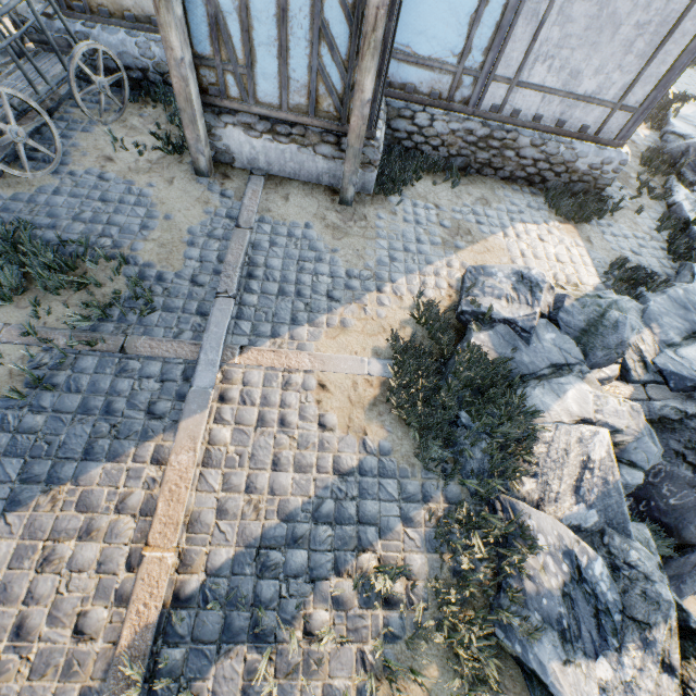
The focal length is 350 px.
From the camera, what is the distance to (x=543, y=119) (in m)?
6.71

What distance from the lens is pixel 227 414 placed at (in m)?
4.18

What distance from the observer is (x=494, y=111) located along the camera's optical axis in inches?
262

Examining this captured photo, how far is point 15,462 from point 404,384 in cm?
438

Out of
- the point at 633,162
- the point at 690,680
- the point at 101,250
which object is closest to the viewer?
the point at 690,680

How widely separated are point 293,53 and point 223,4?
1003 mm

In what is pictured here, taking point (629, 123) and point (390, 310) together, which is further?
point (629, 123)

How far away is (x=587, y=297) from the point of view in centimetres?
540

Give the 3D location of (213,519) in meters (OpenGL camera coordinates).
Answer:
(-1.40, -1.78, -3.62)

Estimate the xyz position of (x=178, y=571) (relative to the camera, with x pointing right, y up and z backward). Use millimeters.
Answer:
(-1631, -2156, -3357)

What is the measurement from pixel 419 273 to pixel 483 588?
14.3ft

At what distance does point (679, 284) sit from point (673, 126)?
6.86 metres

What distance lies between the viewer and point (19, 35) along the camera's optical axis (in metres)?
5.03

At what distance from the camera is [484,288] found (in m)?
5.44

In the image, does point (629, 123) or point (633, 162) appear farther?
point (633, 162)

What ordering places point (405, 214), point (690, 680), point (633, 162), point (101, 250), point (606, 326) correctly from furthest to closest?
point (633, 162) > point (405, 214) > point (606, 326) > point (101, 250) > point (690, 680)

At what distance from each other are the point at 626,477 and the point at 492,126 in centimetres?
644

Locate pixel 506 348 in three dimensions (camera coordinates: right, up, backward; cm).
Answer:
(222, -1, -488)

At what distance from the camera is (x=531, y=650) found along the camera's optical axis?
10.9 feet

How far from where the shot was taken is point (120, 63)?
6352 mm

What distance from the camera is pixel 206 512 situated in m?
3.64

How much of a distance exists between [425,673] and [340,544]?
4.34ft

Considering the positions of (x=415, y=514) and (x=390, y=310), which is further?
(x=390, y=310)
